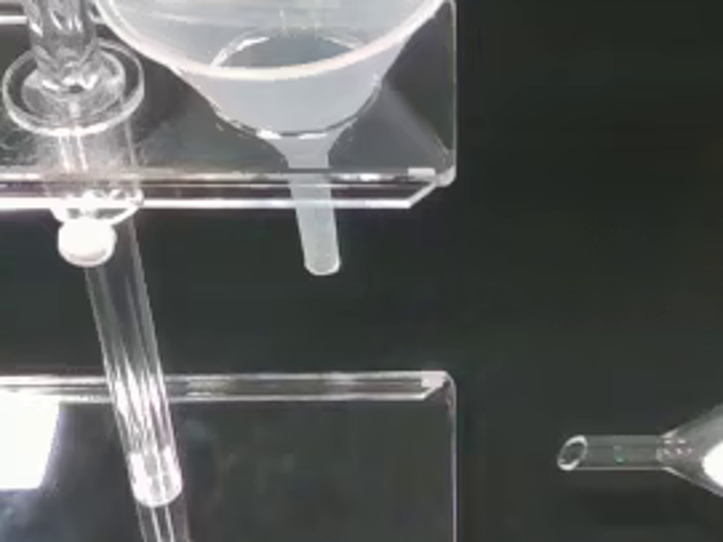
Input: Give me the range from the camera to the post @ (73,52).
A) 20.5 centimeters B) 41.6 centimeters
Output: B
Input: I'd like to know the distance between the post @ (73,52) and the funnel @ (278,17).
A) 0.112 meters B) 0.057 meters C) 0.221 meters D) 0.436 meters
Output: B
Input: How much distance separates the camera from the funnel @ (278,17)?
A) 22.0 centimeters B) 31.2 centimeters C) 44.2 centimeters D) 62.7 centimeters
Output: C
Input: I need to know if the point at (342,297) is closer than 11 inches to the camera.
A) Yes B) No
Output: B
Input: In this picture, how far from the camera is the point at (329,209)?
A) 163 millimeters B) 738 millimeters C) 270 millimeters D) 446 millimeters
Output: D
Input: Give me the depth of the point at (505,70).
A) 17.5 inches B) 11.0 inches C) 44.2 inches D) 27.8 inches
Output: D
